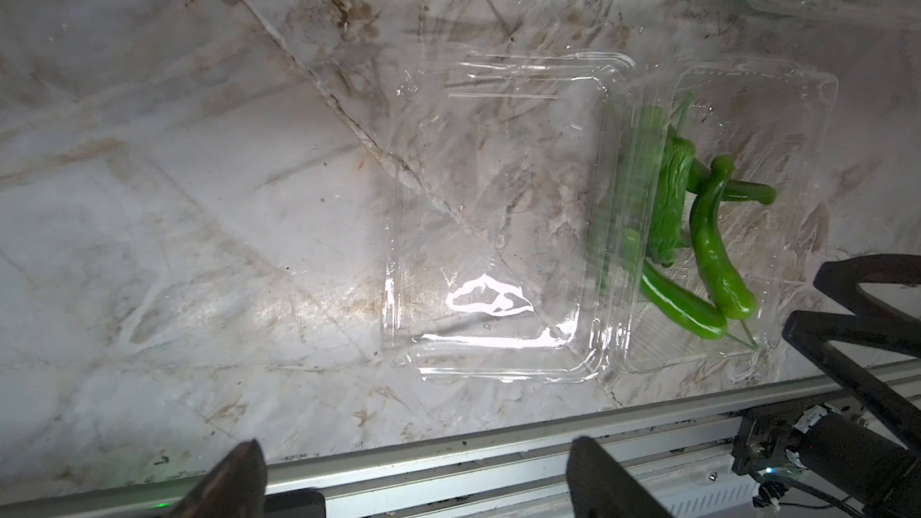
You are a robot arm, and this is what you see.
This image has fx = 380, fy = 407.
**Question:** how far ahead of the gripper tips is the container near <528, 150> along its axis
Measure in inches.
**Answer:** Close to 6.8 inches.

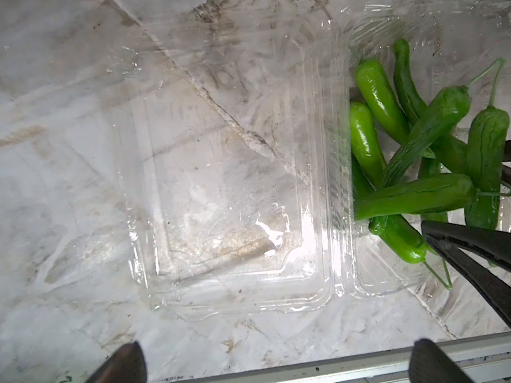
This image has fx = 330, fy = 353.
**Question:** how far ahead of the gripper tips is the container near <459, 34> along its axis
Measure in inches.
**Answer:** Close to 8.6 inches.

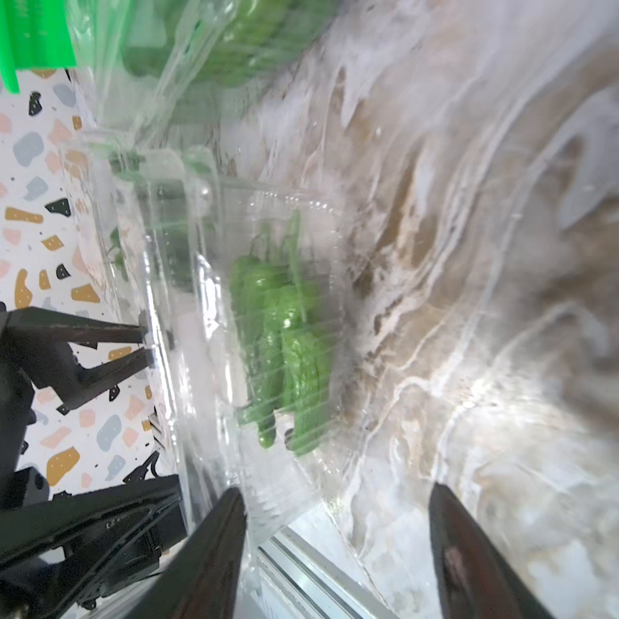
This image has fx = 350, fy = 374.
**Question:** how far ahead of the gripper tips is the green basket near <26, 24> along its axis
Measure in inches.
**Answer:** Close to 9.9 inches.

